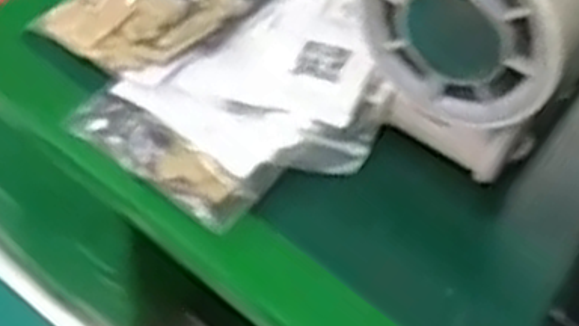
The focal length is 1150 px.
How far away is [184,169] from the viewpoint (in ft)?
1.163

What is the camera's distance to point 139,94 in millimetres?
373

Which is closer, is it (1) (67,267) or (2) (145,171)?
(2) (145,171)

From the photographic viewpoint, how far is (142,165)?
14.05 inches

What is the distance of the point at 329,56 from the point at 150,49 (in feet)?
0.198

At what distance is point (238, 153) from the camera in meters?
0.356

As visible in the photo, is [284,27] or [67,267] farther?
[67,267]

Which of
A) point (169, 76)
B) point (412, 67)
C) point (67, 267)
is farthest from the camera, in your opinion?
point (67, 267)

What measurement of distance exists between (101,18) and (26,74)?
0.107 feet

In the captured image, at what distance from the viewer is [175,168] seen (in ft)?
1.165

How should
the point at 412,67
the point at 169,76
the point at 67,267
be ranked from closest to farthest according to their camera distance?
the point at 412,67, the point at 169,76, the point at 67,267

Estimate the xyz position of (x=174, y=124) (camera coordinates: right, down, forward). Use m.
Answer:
(-0.037, -0.012, 0.366)

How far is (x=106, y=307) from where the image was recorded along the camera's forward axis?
1.386 feet

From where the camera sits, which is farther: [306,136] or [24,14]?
[24,14]

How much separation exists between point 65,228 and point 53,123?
51 mm

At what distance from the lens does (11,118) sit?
376mm

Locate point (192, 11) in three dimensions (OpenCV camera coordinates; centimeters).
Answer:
(-3.3, -5.2, 39.1)

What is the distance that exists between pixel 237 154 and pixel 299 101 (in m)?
0.027

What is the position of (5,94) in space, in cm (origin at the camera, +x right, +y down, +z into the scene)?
(-9.5, -2.3, 37.9)

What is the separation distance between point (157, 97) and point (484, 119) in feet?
0.348

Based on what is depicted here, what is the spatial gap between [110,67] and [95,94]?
1.1 cm

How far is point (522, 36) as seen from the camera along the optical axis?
12.31 inches

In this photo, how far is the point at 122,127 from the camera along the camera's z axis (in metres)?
0.366
